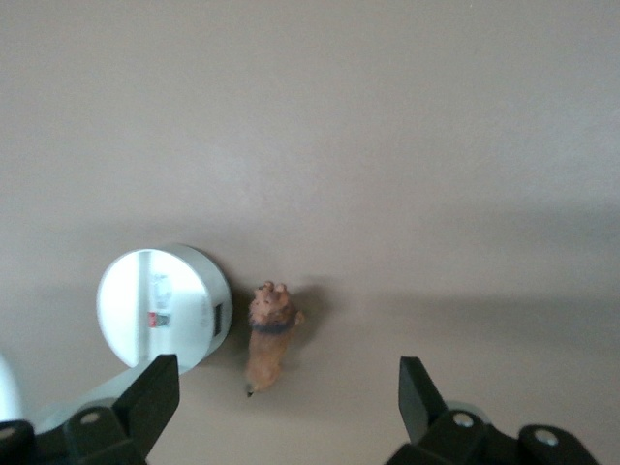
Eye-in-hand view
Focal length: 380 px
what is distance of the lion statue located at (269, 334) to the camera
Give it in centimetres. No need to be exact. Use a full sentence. Relative to the camera, the lion statue located at (269, 334) sits at a depth of 28 cm.
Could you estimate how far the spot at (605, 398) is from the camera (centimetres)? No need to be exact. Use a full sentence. Relative to the camera, the spot at (605, 398) sits at a depth of 29 cm.
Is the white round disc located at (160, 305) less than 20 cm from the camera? no
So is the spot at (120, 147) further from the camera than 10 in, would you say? yes
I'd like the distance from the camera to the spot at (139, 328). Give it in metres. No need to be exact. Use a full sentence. From where the picture was taken, the spot at (139, 328) is about 0.35 m away.
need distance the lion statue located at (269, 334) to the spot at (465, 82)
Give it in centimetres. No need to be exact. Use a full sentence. The 3D distance between the lion statue located at (269, 334) and the spot at (465, 82) comes to 24 cm.
